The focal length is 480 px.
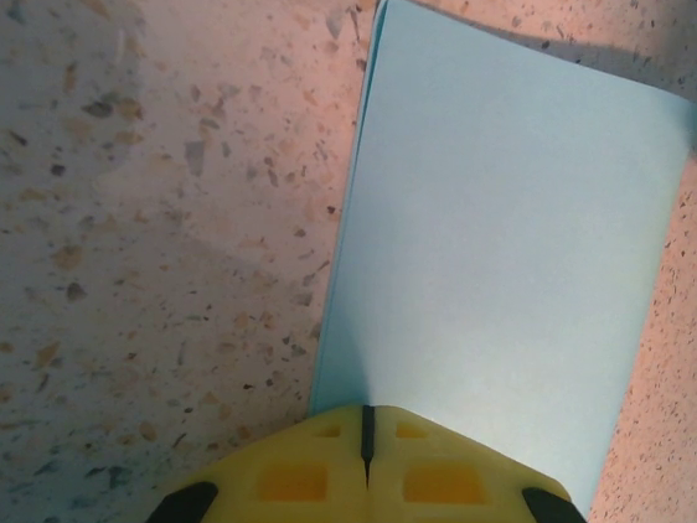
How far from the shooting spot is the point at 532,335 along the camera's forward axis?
119 millimetres

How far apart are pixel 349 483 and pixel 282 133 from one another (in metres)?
0.049

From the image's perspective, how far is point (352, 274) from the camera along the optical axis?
3.28 inches

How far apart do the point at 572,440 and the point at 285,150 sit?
0.133m

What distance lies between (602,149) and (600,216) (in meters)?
0.018

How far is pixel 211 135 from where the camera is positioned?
0.064 m

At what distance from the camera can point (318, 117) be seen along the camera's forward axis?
71 mm

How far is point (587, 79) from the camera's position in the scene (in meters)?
0.103

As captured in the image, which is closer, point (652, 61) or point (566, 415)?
point (652, 61)

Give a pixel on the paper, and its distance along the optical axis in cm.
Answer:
(499, 242), 10.2 cm

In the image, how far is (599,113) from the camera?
4.29 inches

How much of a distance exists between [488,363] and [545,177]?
44 millimetres

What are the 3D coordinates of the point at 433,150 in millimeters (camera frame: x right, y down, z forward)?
(15, -20, 85)

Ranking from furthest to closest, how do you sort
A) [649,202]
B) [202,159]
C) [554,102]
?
1. [649,202]
2. [554,102]
3. [202,159]

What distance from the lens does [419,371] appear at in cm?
10.0

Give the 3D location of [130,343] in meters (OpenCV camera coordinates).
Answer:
(-0.029, 0.011, 0.066)

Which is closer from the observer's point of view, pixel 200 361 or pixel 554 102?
pixel 200 361

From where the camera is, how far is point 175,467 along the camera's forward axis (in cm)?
7.5
